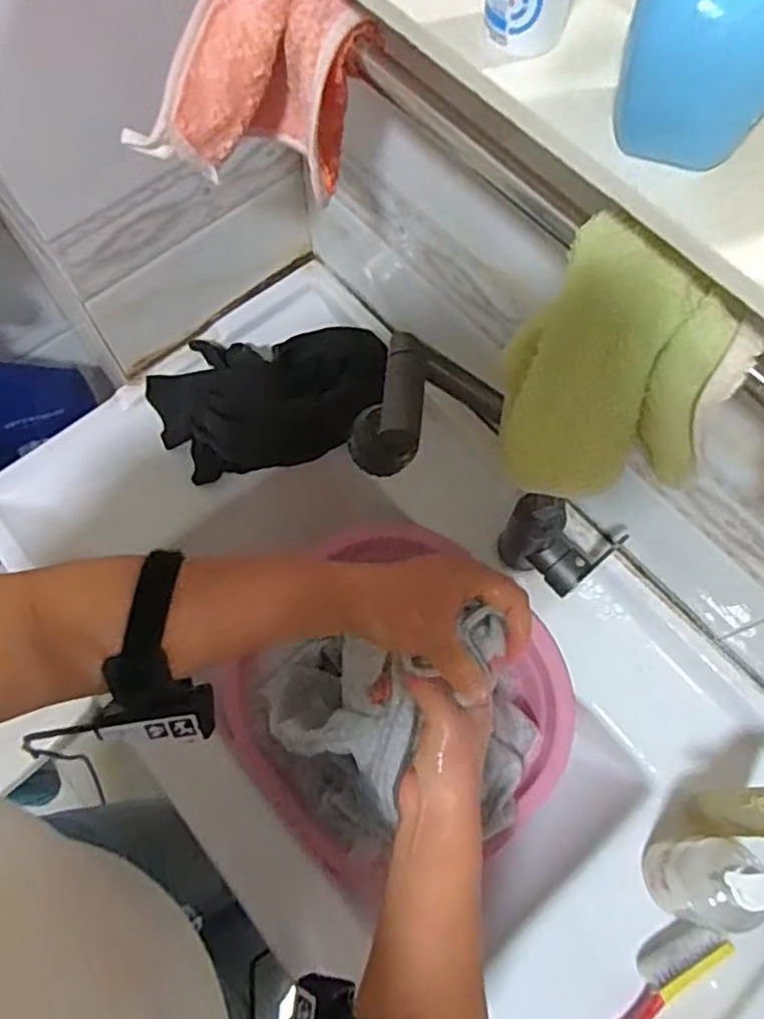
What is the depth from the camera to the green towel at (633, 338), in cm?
39.3
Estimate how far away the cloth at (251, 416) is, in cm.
74.7
